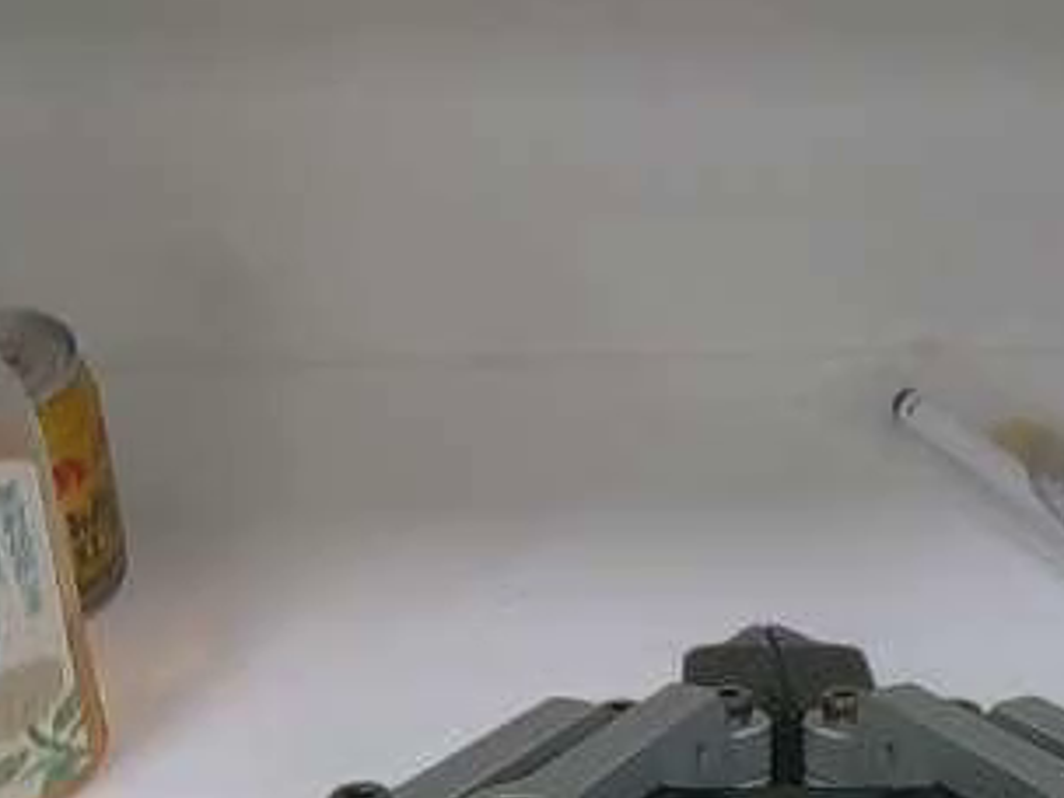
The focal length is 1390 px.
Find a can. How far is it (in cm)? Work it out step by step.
Position in the image: (33, 341)
Edge pixels: (7, 311), (124, 572)
Apparent size = sqrt((124 - 7)^2 + (572 - 311)^2) = 286 px
Physical size ≈ 9.4 cm
Depth = focal length * physical size / apparent size = 1390 * 9.4 / 286 = 45.7 cm
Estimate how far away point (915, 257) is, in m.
0.592
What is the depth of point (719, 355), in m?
0.601
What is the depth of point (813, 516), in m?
0.521
